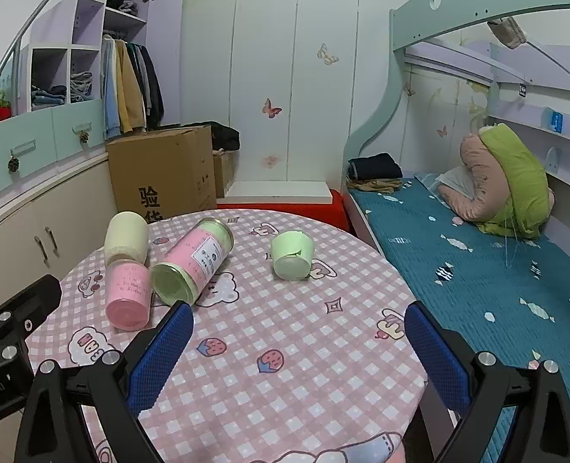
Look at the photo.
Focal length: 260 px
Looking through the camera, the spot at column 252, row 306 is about 32.2 centimeters away.
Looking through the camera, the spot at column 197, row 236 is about 34.4 centimeters away.
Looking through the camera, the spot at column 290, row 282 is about 36.4 centimeters away.
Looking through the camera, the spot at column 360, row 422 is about 18.0 centimeters away.
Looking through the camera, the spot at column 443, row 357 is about 6.9 centimeters away.
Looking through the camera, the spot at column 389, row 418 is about 17.8 centimeters away.
